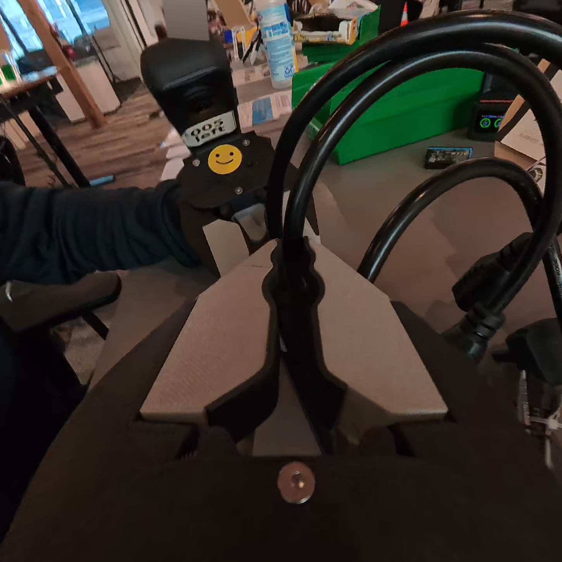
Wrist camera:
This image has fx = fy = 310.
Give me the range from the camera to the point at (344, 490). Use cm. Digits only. 5.0
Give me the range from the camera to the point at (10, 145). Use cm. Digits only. 179.5
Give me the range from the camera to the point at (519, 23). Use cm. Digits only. 8.9
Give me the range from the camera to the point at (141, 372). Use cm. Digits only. 7.4
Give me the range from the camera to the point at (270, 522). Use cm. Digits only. 4.7
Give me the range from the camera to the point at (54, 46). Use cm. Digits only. 389.5
